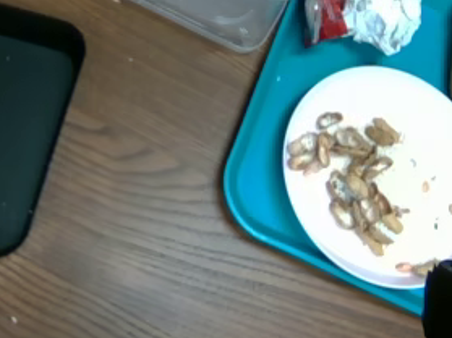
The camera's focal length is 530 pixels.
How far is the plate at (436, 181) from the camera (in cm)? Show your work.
Real size ≈ 17.1 cm
Edge pixels: (332, 74), (430, 257)
Size in pixels = sqrt((430 - 332)^2 + (257 - 74)^2) = 208 px
Depth = focal length * real size / size in pixels = 530 * 17.1 / 208 = 43.6 cm
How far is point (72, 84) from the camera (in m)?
0.439
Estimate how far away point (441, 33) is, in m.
0.516
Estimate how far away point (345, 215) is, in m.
0.429
